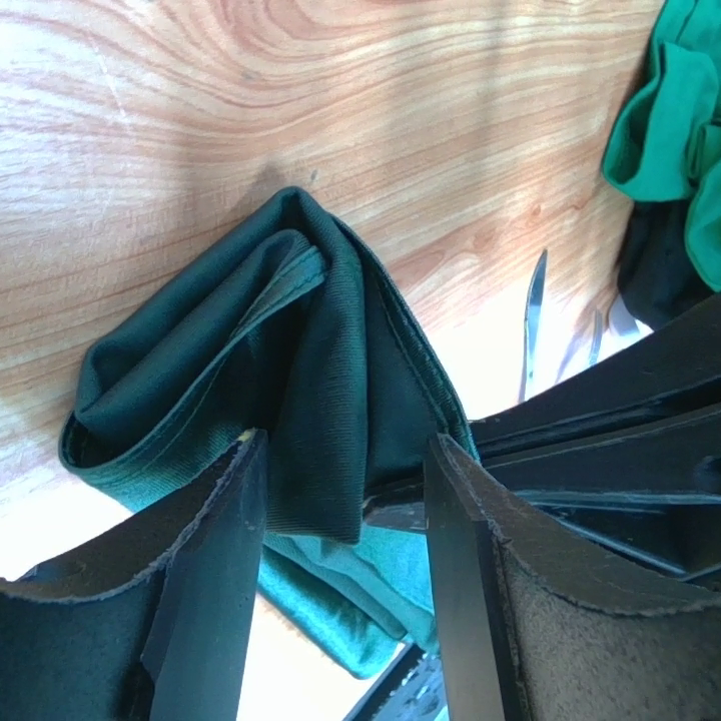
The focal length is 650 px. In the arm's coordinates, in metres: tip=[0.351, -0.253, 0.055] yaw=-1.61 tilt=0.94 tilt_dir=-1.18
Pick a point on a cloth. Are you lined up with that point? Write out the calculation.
Cloth: at (275, 343)
Going straight down, the gripper lands at: (346, 449)
Offset right in the picture ≈ 0.002 m
Offset up in the picture ≈ 0.019 m
Picture right, in the arm's axes = (cos(yaw), sin(yaw)) = (cos(-1.61), sin(-1.61)) = (-0.039, -0.999)
Picture up, in the arm's axes = (-sin(yaw), cos(yaw)) = (0.999, -0.039)
Move = offset right × picture right + offset up × picture up = 0.002 × (-0.039, -0.999) + 0.019 × (0.999, -0.039) = (0.019, -0.003) m
New position = tip + move = (0.351, -0.253) + (0.019, -0.003) = (0.370, -0.256) m
Distance to move = √(0.019² + (-0.003)²) = 0.019 m
Lined up (within 0.02 m)? 0.019 < 0.02, so yes
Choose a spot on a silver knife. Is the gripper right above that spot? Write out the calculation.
Silver knife: at (538, 273)
Going straight down, the gripper lands at: (346, 449)
Offset right in the picture ≈ 0.214 m
Offset up in the picture ≈ -0.036 m (measured in the arm's xy plane; from this camera angle, the point appears above the landing spot)
Picture right, in the arm's axes = (cos(yaw), sin(yaw)) = (cos(-1.61), sin(-1.61)) = (-0.039, -0.999)
Picture up, in the arm's axes = (-sin(yaw), cos(yaw)) = (0.999, -0.039)
Move = offset right × picture right + offset up × picture up = 0.214 × (-0.039, -0.999) + (-0.036) × (0.999, -0.039) = (-0.044, -0.212) m
New position = tip + move = (0.351, -0.253) + (-0.044, -0.212) = (0.307, -0.465) m
Distance to move = √((-0.044)² + (-0.212)²) = 0.217 m
Lined up (within 0.02 m)? 0.217 ≥ 0.02, so no
